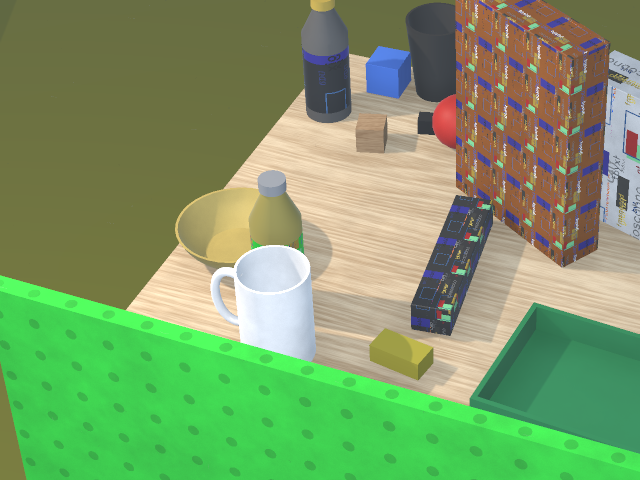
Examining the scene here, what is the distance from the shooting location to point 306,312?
185.4 cm

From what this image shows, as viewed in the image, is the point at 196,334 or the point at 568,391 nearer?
the point at 196,334

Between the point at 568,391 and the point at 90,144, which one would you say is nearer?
the point at 568,391

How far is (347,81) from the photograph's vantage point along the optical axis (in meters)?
2.222

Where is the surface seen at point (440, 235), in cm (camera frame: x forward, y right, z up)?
(199.7, 13.6, 0.5)

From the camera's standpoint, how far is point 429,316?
1911 mm

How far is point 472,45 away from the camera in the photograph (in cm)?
197.0

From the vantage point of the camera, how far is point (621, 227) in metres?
2.041

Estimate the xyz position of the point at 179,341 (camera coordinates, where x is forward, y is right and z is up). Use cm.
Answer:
(163.8, -13.0, -9.4)

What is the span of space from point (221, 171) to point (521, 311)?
1720mm

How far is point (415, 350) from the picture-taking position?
1.872 m

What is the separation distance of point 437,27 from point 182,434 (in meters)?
0.769

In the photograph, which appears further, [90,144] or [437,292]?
[90,144]

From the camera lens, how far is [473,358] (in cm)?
189.1

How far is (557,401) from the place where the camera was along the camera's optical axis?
1.830 m

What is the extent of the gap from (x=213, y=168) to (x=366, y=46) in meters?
0.538

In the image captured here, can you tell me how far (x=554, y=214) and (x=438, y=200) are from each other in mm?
185

